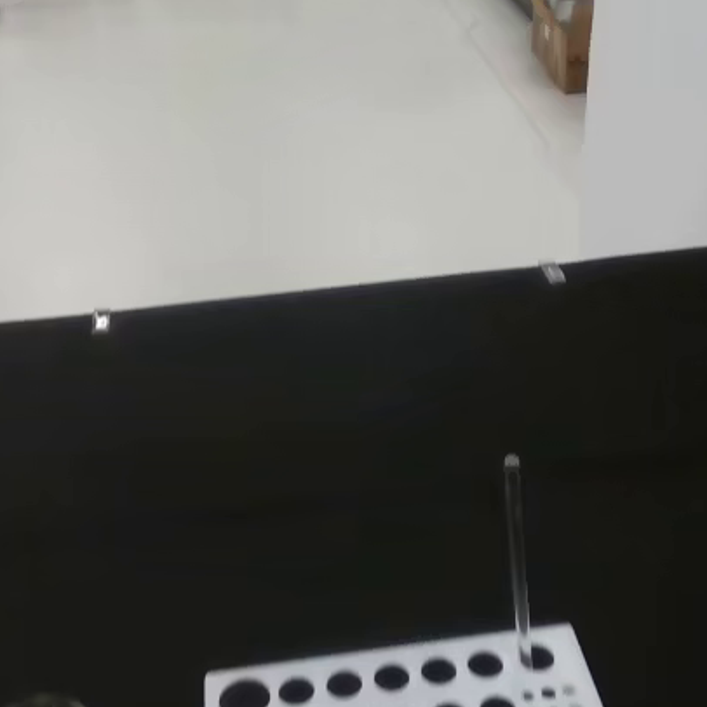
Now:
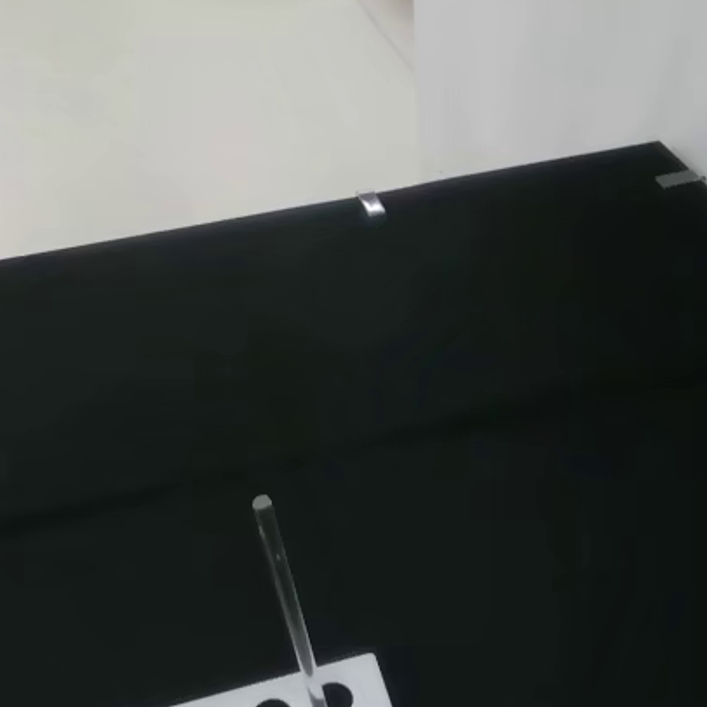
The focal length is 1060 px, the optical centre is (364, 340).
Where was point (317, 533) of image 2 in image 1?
[507, 541]
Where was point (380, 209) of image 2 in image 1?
[561, 278]
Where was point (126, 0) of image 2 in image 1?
[302, 96]
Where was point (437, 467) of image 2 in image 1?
[615, 497]
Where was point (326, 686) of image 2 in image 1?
[532, 646]
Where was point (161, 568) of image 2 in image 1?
[372, 556]
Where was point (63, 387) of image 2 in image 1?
[285, 405]
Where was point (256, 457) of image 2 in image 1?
[453, 474]
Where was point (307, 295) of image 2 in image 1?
[495, 345]
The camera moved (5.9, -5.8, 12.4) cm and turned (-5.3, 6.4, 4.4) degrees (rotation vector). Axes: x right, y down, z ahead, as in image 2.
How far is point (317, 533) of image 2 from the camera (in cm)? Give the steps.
In image 1: (507, 541)
Lens distortion: small
Without the rotation = (507, 541) rotated by (5.3, -6.4, -4.4) degrees = (398, 433)
Disparity in y = 433 - 533 = -100 px
Pixels from centre = 433 - 340 = 93 px
Depth = (focal length * move down - pixels from centre * move ahead) / disparity = (1060 * (-5.8) - 93 * 12.4) / (-100) = (-6148 - 1153.2) / (-100) = -7301.2 / (-100) = 73.0 cm
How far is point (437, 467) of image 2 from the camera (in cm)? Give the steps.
In image 1: (615, 497)
Lens distortion: small
Without the rotation = (615, 497) rotated by (5.3, -6.4, -4.4) degrees = (498, 381)
Disparity in y = 381 - 467 = -86 px
Pixels from centre = 381 - 340 = 41 px
Depth = (focal length * move down - pixels from centre * move ahead) / disparity = (1060 * (-5.8) - 41 * 12.4) / (-86) = (-6148 - 508.4) / (-86) = -6656.4 / (-86) = 77.4 cm
